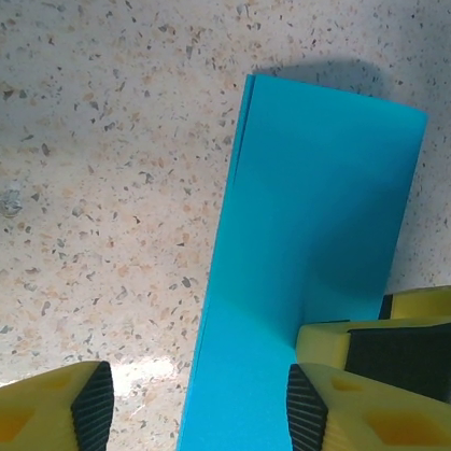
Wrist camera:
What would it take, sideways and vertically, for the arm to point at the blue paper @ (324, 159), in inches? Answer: right by 2.0, up by 0.8
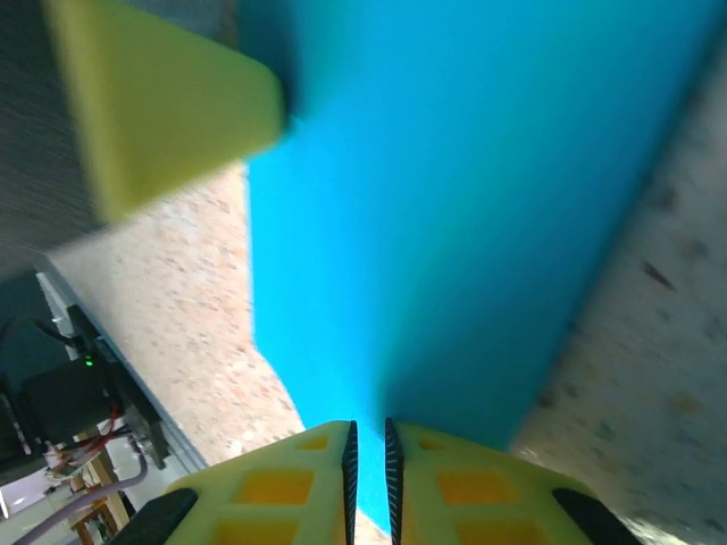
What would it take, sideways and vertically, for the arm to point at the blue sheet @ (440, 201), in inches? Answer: right by 0.5, up by 2.0
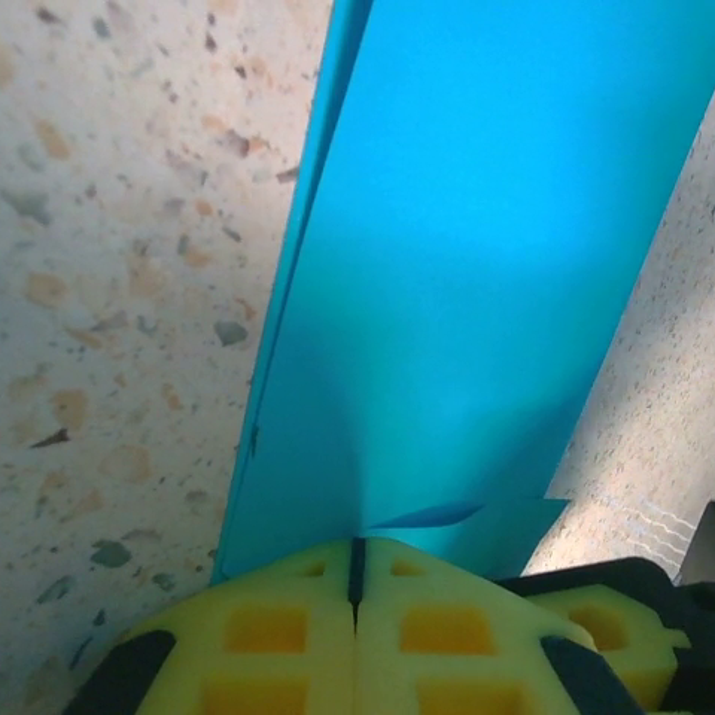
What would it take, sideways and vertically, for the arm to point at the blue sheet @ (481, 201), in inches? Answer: right by 0.7, up by 2.2
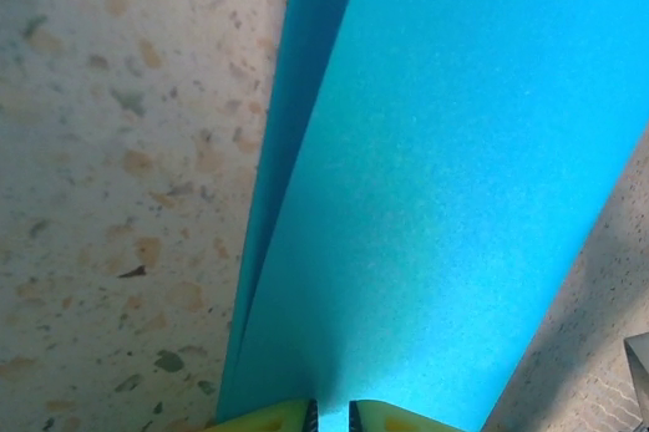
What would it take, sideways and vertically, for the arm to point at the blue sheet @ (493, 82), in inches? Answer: right by 1.2, up by 2.3
